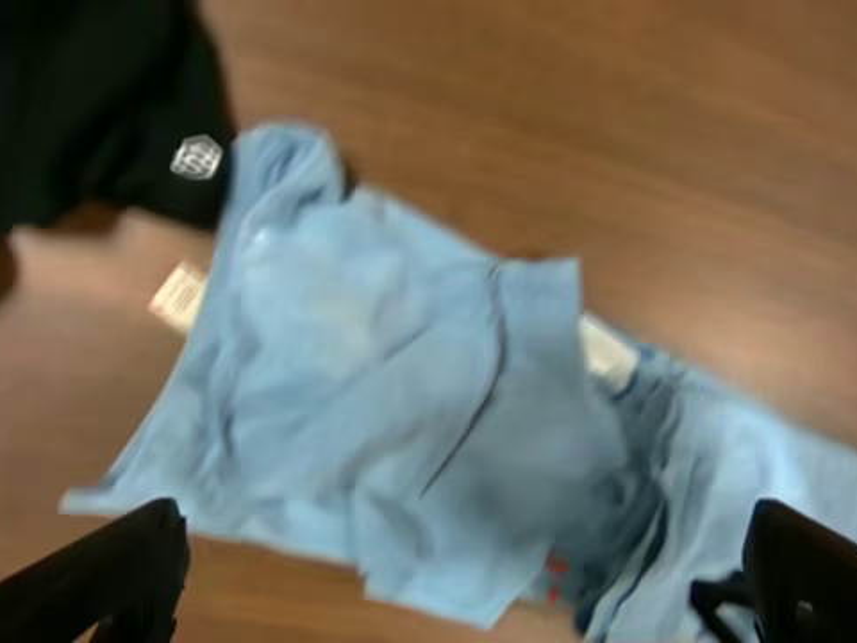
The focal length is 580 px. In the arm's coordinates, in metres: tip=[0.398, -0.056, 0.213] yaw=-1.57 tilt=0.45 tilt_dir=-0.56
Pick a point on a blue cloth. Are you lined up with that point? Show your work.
Blue cloth: at (381, 431)
Going straight down, the gripper lands at: (364, 356)
Error right in the picture: about 0.008 m
Error up in the picture: about -0.039 m
Picture right, in the arm's axes = (cos(yaw), sin(yaw)) = (cos(-1.57), sin(-1.57)) = (0.001, -1.000)
Picture up, in the arm's axes = (-sin(yaw), cos(yaw)) = (1.000, 0.001)
Move = error right * picture right + error up * picture up = 0.008 * (0.001, -1.000) + (-0.039) * (1.000, 0.001) = (-0.039, -0.008) m
Goal = tip + move = (0.398, -0.056) + (-0.039, -0.008) = (0.359, -0.064) m
Distance to move = sqrt((-0.039)^2 + (-0.008)^2) = 0.040 m
Lined up (within 0.02 m)? 0.040 >= 0.02, so no
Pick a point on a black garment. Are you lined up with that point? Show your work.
Black garment: at (59, 90)
Going straight down, the gripper lands at: (364, 356)
Error right in the picture: about -0.127 m
Error up in the picture: about 0.116 m
Picture right, in the arm's axes = (cos(yaw), sin(yaw)) = (cos(-1.57), sin(-1.57)) = (0.001, -1.000)
Picture up, in the arm's axes = (-sin(yaw), cos(yaw)) = (1.000, 0.001)
Move = error right * picture right + error up * picture up = -0.127 * (0.001, -1.000) + 0.116 * (1.000, 0.001) = (0.116, 0.127) m
Goal = tip + move = (0.398, -0.056) + (0.116, 0.127) = (0.514, 0.071) m
Distance to move = sqrt(0.116^2 + 0.127^2) = 0.172 m
Lined up (within 0.02 m)? 0.172 >= 0.02, so no
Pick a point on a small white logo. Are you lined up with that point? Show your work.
Small white logo: at (197, 158)
Going straight down, the gripper lands at: (364, 356)
Error right in the picture: about -0.078 m
Error up in the picture: about 0.095 m
Picture right, in the arm's axes = (cos(yaw), sin(yaw)) = (cos(-1.57), sin(-1.57)) = (0.001, -1.000)
Picture up, in the arm's axes = (-sin(yaw), cos(yaw)) = (1.000, 0.001)
Move = error right * picture right + error up * picture up = -0.078 * (0.001, -1.000) + 0.095 * (1.000, 0.001) = (0.095, 0.078) m
Goal = tip + move = (0.398, -0.056) + (0.095, 0.078) = (0.493, 0.022) m
Distance to move = sqrt(0.095^2 + 0.078^2) = 0.123 m
Lined up (within 0.02 m)? 0.123 >= 0.02, so no
